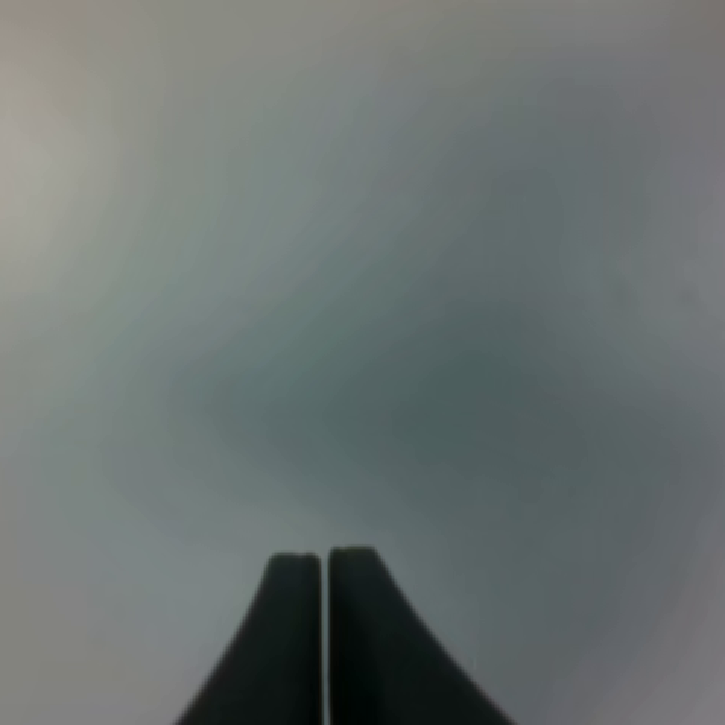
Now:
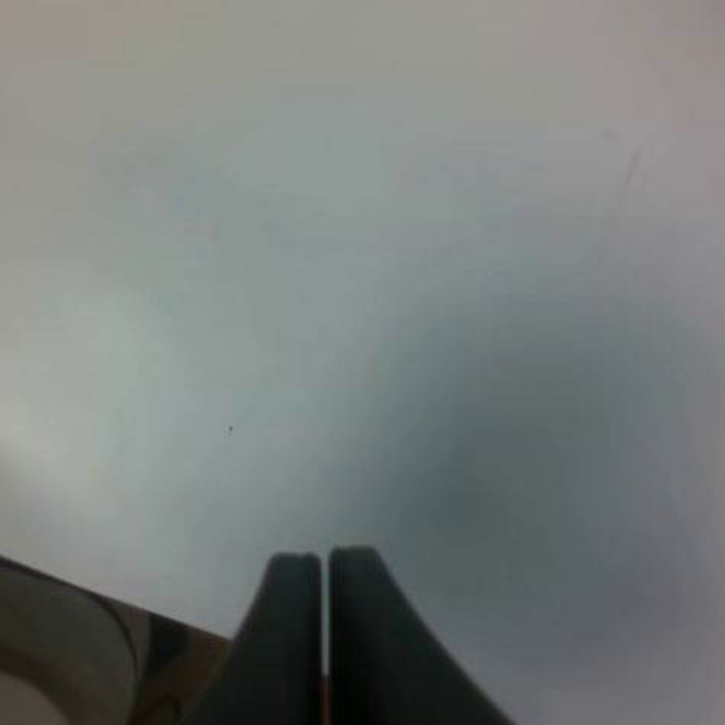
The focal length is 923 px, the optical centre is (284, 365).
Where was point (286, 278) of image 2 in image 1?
[181, 518]
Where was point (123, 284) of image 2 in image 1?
[4, 486]
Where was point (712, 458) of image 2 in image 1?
out of view
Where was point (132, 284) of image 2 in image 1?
[14, 489]
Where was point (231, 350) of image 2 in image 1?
[104, 577]
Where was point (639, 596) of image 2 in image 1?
out of view
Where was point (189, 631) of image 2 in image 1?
out of view
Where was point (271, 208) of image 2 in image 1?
[184, 445]
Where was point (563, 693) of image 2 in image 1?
out of view
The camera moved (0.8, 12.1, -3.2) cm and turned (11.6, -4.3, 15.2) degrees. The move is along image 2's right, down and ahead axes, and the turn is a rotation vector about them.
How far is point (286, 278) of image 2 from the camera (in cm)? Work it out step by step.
In image 1: (181, 518)
Lens distortion: small
Corrected for the turn = (181, 518) rotated by (-11.6, 4.3, -15.2) degrees = (318, 730)
Shift in y = 730 - 278 = 452 px
Pixels from centre = 730 - 365 = 365 px
Depth = (focal length × move down - pixels from centre × move ahead) / shift = (923 × 12.1 - 365 × (-3.2)) / 452 = (11168.3 - (-1168)) / 452 = 12336.3 / 452 = 27.3 cm
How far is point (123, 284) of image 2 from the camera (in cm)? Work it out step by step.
In image 1: (4, 486)
Lens distortion: small
Corrected for the turn = (4, 486) rotated by (-11.6, 4.3, -15.2) degrees = (132, 742)
Shift in y = 742 - 284 = 458 px
Pixels from centre = 742 - 365 = 377 px
Depth = (focal length × move down - pixels from centre × move ahead) / shift = (923 × 12.1 - 377 × (-3.2)) / 458 = (11168.3 - (-1206.4)) / 458 = 12374.7 / 458 = 27.0 cm
